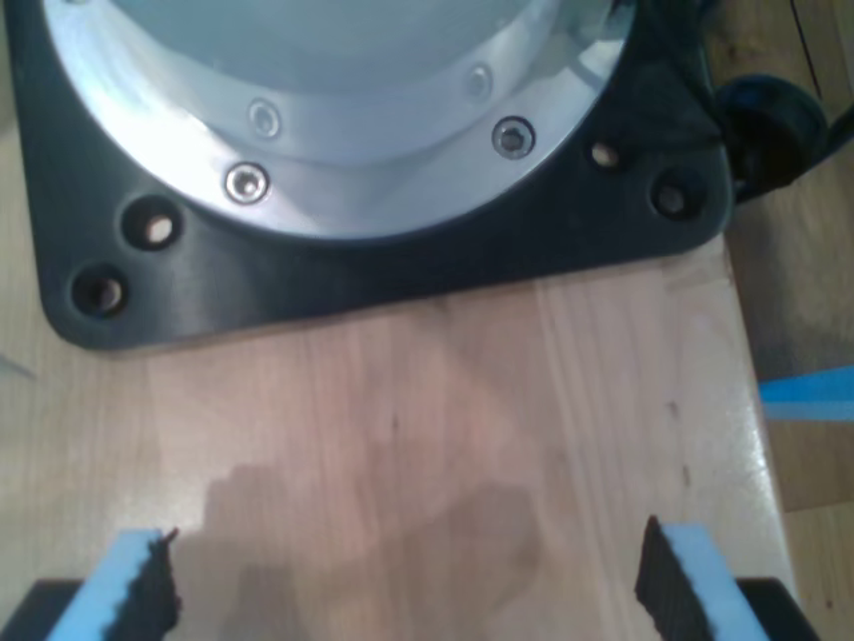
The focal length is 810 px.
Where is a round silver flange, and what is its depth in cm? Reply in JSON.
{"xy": [368, 127], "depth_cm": 11.5}
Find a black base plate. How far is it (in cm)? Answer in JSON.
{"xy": [230, 277], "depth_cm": 17.0}
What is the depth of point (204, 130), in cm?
13.6
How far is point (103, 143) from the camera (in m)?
0.164
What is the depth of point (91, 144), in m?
0.168
